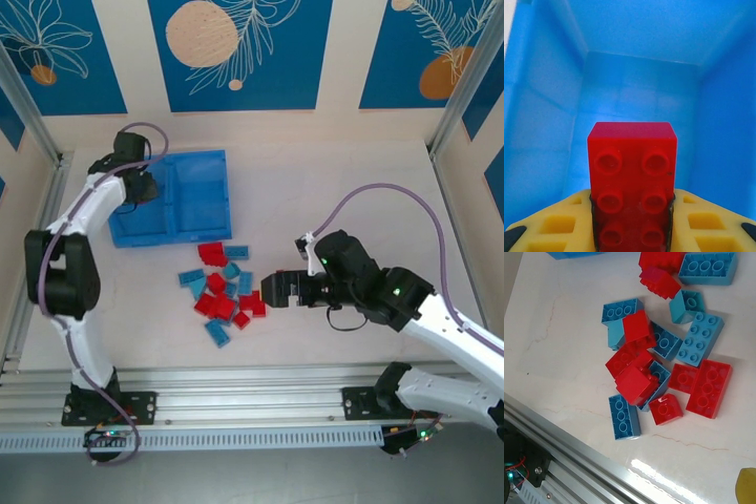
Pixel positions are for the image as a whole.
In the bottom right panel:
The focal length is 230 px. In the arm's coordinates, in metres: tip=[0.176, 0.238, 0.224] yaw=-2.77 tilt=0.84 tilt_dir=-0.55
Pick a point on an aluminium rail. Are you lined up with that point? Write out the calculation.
Aluminium rail: pixel (589, 460)
Spot straight below the gripper: (724, 449)
Error right in the image ≈ -0.210 m
Error up in the image ≈ -0.026 m
Image right, in the arm's axes = (cos(yaw), sin(yaw)) = (cos(-2.77), sin(-2.77)) = (-0.932, -0.363)
Image up, in the arm's axes = (-sin(yaw), cos(yaw)) = (0.363, -0.932)
Move = error right × image right + error up × image up = -0.210 × (-0.932, -0.363) + (-0.026) × (0.363, -0.932) = (0.186, 0.100) m
New position = tip + move = (0.176, 0.238) + (0.186, 0.100) = (0.362, 0.338) m
Length of the move = √(0.186² + 0.100²) = 0.211 m
Lined up (within 0.02 m)? 0.211 ≥ 0.02, so no
